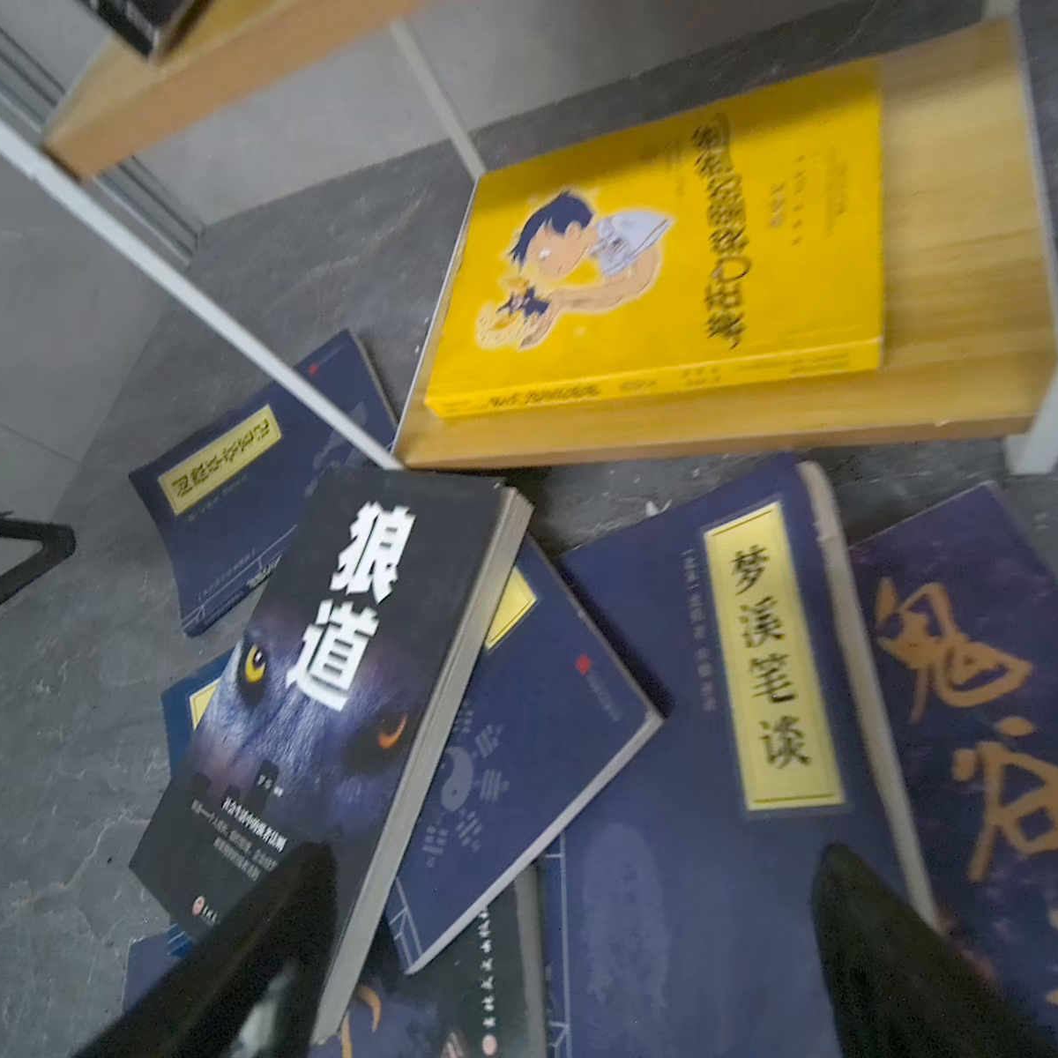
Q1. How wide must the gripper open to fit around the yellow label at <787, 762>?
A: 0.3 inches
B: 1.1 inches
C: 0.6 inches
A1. B: 1.1 inches

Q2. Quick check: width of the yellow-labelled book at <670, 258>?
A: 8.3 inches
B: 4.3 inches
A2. A: 8.3 inches

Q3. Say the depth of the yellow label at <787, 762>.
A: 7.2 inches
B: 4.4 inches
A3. A: 7.2 inches

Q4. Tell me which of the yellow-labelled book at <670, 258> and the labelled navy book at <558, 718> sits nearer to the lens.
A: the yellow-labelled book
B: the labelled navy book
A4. B: the labelled navy book

